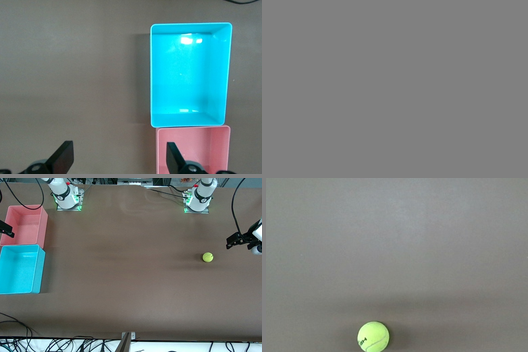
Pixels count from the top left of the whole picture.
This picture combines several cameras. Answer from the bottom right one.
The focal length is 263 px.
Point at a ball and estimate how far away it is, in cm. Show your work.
Pixel: (373, 338)
Opposite edges: (357, 337), (389, 337)
Span in pixels = 389 - 357 = 32 px
Physical span ≈ 6.6 cm
Depth = focal length × physical span / span in pixels = 263 × 6.6 / 32 = 54.2 cm
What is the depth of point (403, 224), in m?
0.563
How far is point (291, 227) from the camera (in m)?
0.561
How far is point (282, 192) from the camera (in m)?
0.552
